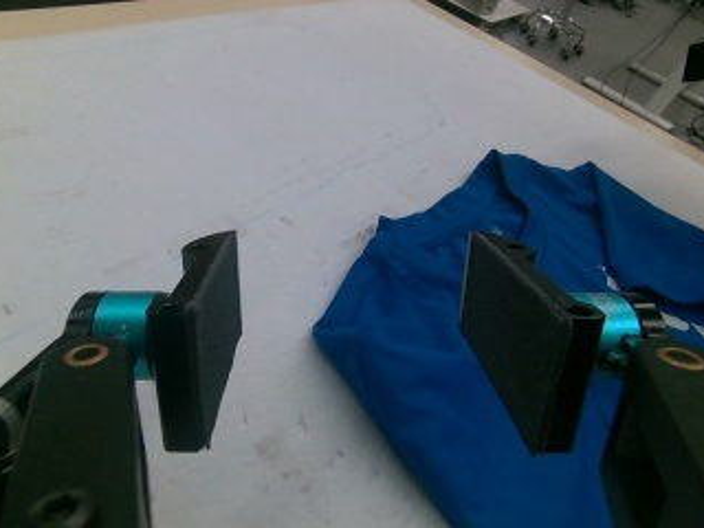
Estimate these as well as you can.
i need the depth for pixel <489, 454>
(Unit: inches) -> about 7.0 inches
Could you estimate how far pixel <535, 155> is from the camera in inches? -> about 14.9 inches
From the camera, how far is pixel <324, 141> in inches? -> about 11.9 inches
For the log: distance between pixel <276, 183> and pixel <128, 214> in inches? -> about 3.2 inches
